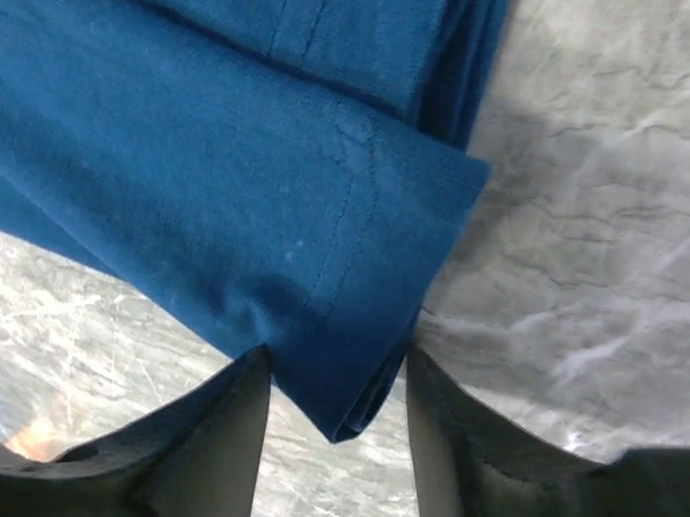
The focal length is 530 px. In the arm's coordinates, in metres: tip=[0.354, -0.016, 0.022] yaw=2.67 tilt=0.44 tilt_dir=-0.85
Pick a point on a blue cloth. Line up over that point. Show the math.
Blue cloth: pixel (205, 138)
Going straight down, the gripper lands at: (336, 361)
Gap right in the image ≈ -0.033 m
Gap up in the image ≈ 0.060 m
Image right, in the arm's axes = (cos(yaw), sin(yaw)) = (cos(2.67), sin(2.67)) = (-0.891, 0.454)
Image up, in the arm's axes = (-sin(yaw), cos(yaw)) = (-0.454, -0.891)
Move = gap right × image right + gap up × image up = -0.033 × (-0.891, 0.454) + 0.060 × (-0.454, -0.891) = (0.002, -0.068) m
Goal = tip + move = (0.354, -0.016) + (0.002, -0.068) = (0.356, -0.084) m
Distance to move = √(0.002² + (-0.068)²) = 0.068 m
Lined up before moving (within 0.02 m)? 0.068 ≥ 0.02, so no
